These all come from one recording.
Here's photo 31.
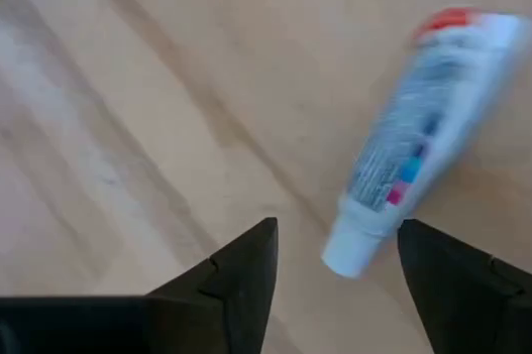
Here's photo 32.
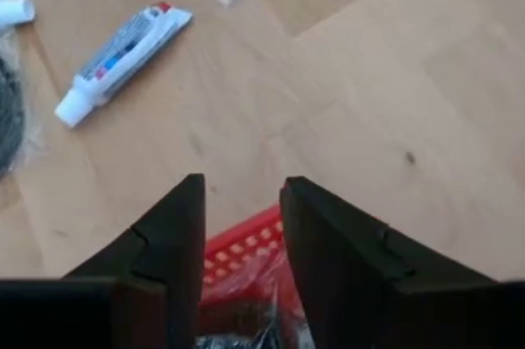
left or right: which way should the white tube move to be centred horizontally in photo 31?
left
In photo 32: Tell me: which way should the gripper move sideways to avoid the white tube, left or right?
right
